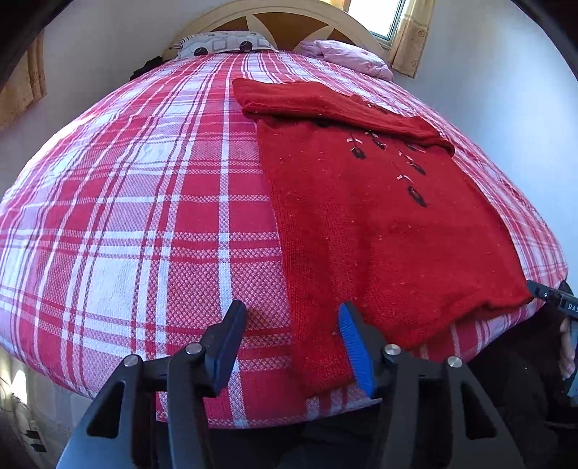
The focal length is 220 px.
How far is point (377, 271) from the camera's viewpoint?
5.69 inches

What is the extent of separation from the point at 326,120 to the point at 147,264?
0.303 m

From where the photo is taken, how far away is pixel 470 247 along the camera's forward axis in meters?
0.182

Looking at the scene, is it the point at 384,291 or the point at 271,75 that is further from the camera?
the point at 271,75

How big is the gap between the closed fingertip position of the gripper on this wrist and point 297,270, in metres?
0.023

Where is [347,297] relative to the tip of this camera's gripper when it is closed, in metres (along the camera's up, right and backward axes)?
(0.005, 0.035, -0.001)

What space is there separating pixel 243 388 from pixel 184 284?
72mm

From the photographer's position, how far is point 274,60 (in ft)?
2.472

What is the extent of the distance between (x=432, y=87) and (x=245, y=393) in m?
2.660

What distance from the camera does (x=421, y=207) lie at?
0.203m

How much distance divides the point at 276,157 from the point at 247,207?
0.074m

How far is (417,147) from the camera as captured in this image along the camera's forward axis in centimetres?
32.2

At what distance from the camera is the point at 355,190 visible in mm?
197

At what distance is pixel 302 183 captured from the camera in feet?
0.620

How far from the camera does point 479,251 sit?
0.182m

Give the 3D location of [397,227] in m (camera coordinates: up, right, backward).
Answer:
(0.018, 0.092, -0.175)

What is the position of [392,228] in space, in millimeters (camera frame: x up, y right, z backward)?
(17, 86, -174)

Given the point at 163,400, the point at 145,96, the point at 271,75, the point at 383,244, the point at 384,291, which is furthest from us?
the point at 271,75

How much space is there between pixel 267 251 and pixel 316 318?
0.183 ft

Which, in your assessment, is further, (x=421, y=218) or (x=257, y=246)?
(x=421, y=218)

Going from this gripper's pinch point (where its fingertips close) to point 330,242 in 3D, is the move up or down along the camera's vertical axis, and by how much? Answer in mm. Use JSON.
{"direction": "up", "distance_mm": 39}

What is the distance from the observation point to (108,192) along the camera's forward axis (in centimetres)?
15.7

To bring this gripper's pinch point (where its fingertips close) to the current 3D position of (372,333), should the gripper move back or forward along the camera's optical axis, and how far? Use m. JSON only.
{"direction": "back", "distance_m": 0.044}

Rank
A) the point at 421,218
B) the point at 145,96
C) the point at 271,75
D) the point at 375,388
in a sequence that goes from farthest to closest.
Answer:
the point at 271,75 → the point at 145,96 → the point at 421,218 → the point at 375,388

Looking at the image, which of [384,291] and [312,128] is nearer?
[384,291]

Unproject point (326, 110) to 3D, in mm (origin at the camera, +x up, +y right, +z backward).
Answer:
(199, 52, -275)

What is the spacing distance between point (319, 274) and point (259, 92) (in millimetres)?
306
